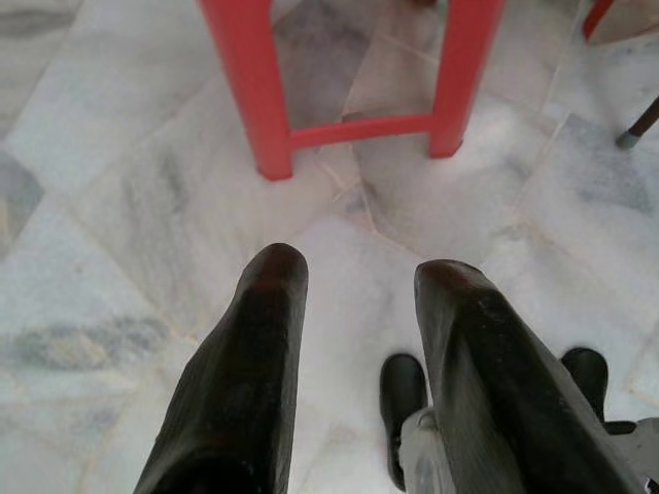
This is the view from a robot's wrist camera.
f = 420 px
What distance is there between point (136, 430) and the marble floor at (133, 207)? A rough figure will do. Around 37 centimetres.
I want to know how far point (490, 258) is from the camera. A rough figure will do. Around 68 centimetres.
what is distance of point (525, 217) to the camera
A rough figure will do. Around 69 centimetres.
